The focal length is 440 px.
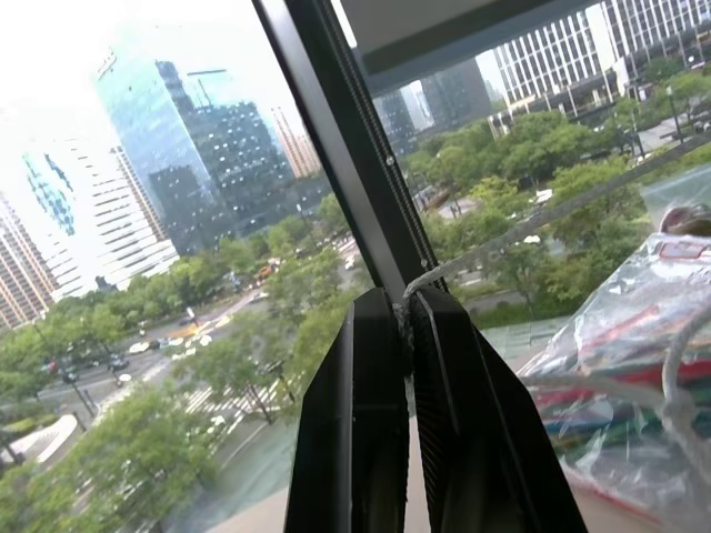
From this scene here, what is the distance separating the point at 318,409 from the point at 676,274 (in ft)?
1.596

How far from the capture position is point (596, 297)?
0.460 m

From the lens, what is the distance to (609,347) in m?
0.366

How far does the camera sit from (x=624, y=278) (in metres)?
0.470

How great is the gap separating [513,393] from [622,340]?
0.360m

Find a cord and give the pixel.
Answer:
[533, 221]

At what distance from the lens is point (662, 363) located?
0.315 m

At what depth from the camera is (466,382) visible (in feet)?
0.219

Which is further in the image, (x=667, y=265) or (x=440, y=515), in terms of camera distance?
(x=667, y=265)

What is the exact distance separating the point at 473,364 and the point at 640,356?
33.5cm

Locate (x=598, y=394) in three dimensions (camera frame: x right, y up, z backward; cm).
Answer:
(18.4, -9.6, -33.0)

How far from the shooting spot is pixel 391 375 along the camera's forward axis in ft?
0.222

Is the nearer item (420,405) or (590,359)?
(420,405)

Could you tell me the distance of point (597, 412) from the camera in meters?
0.316

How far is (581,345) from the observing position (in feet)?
1.294

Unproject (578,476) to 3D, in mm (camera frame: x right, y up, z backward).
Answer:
(151, -142, -295)
